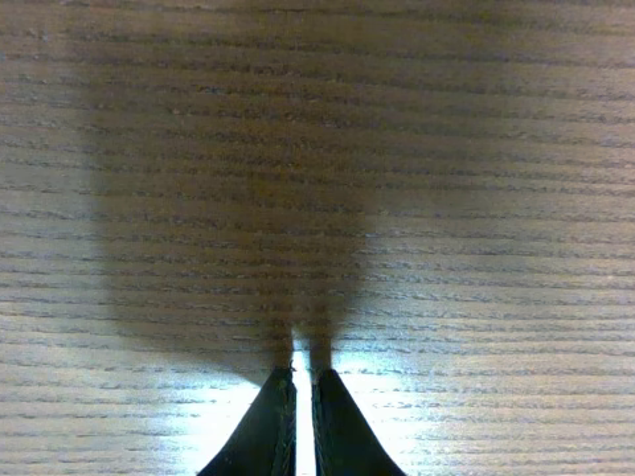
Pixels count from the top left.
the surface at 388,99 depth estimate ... 8.0 centimetres
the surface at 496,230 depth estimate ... 9.1 centimetres
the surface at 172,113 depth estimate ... 7.7 centimetres
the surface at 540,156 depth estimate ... 8.7 centimetres
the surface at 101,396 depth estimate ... 9.5 centimetres
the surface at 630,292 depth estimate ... 10.0 centimetres
